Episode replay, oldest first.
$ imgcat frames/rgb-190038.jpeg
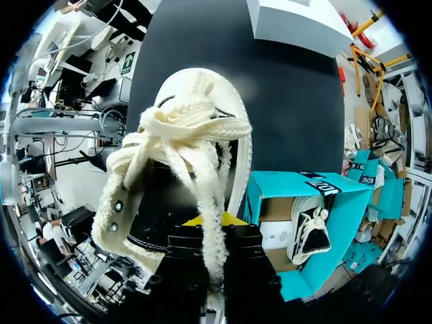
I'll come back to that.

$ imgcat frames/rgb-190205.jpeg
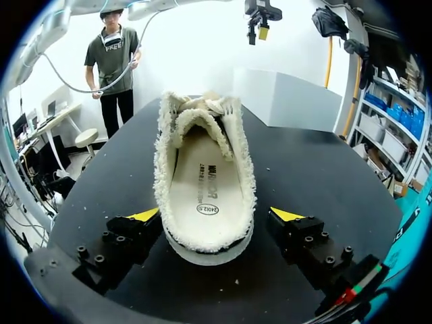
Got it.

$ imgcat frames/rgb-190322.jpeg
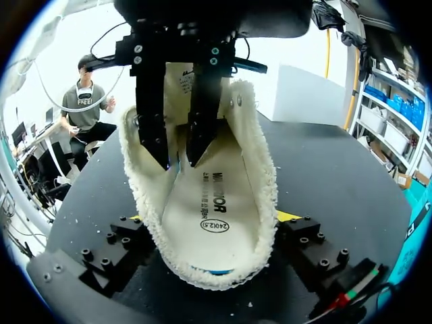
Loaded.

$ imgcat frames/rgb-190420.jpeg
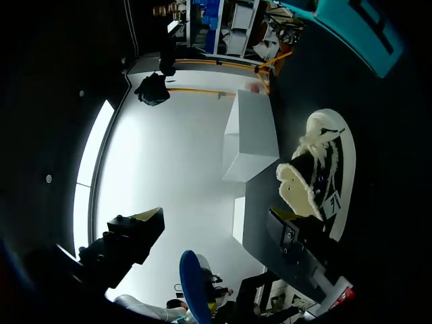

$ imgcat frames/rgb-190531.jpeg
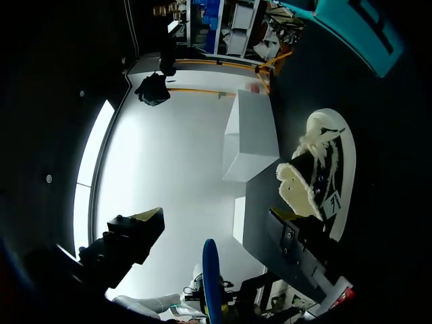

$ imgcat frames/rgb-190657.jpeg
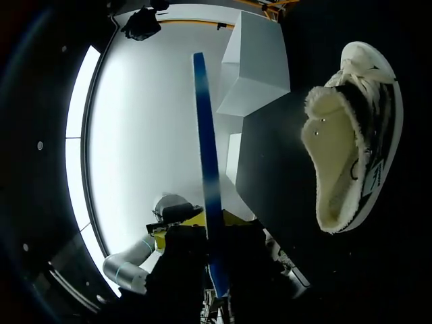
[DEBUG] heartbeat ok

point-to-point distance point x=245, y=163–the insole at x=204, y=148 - 54.0 centimetres
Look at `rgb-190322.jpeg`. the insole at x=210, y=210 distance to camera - 9.9 centimetres
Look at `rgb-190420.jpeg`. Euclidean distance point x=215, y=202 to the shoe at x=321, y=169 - 146.5 centimetres
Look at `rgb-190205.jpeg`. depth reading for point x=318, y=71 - 112.3 centimetres
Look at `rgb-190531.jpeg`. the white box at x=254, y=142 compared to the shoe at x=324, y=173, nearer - the shoe
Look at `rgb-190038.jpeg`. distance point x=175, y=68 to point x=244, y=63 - 19.4 centimetres
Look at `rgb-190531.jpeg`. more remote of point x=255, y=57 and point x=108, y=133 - point x=255, y=57
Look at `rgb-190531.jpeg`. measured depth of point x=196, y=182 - 159.2 centimetres
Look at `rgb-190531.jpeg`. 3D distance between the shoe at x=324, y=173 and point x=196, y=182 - 150.2 centimetres
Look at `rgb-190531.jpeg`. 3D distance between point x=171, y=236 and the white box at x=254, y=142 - 144.4 centimetres
